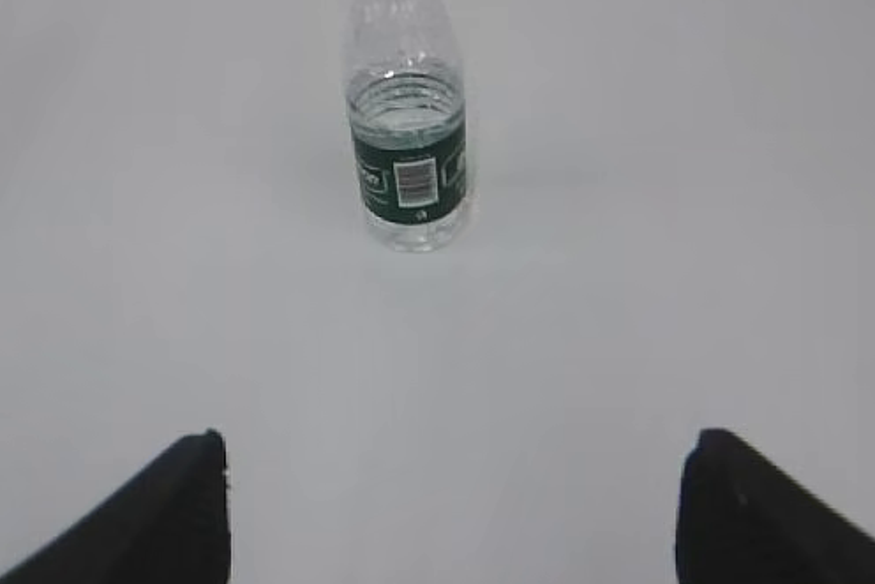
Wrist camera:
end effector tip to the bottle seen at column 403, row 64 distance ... 31 centimetres
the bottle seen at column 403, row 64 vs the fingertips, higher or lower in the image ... higher
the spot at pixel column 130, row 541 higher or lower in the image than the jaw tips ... lower
